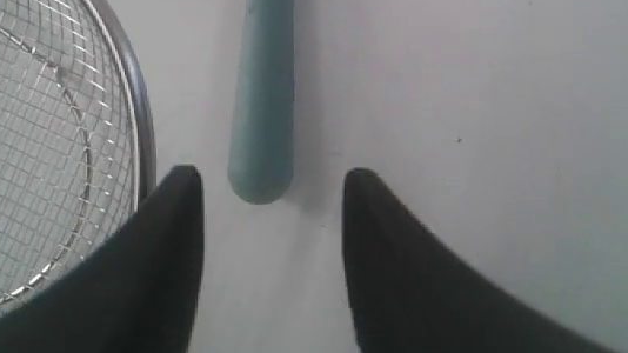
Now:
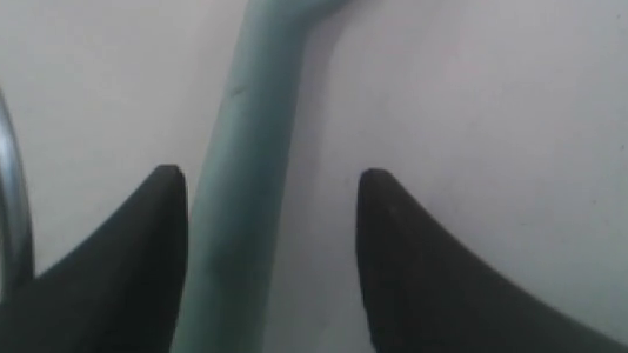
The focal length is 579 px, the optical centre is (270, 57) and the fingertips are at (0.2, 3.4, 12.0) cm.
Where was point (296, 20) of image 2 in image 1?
out of view
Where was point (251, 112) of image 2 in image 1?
[263, 23]
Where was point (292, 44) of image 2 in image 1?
out of view
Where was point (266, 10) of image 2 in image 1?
out of view
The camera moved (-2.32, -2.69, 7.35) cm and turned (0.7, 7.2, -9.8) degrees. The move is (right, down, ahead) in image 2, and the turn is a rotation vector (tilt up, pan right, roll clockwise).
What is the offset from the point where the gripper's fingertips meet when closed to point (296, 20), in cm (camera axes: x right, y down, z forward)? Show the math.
Match in image 1: out of view, so can't triangulate
Depth ≈ 14.8 cm
Right of the camera = (x − centre x) × depth ÷ focal length = (296 − 270) × 14.8 ÷ 579 = 0.7 cm
Down from the camera = (y − centre y) × depth ÷ focal length = (20 − 57) × 14.8 ÷ 579 = -0.9 cm
From the fingertips = (right, down, depth) − fingertips = (0.7, -0.9, 14.8) − (0.2, 3.4, 12.0) = (0.5, -4.3, 2.8) cm
Would the fingertips close on that exact spot? no
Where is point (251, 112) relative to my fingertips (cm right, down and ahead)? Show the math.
Match in image 1: (263, 23)
Lens distortion: small
Corrected for the turn = (263, 23) rotated by (-0.7, -7.2, 9.8) degrees = (195, 23)
Disparity in y = 23 − 112 = -89 px
Pixels from centre = 23 − 57 = -34 px
Depth = (focal length × move down − pixels from centre × move ahead) ÷ disparity = (579 × (-2.69) − (-34) × 7.35) ÷ (-89) = (-1557.51 − (-249.9)) ÷ (-89) = -1307.61 ÷ (-89) = 14.7 cm
Right of the camera = (x − centre x) × depth ÷ focal length = (251 − 270) × 14.7 ÷ 579 = -0.5 cm
Down from the camera = (y − centre y) × depth ÷ focal length = (112 − 57) × 14.7 ÷ 579 = 1.4 cm
From the fingertips = (right, down, depth) − fingertips = (-0.5, 1.4, 14.7) − (0.2, 3.4, 12.0) = (-0.7, -2.0, 2.7) cm
Would the fingertips close on that exact spot? no
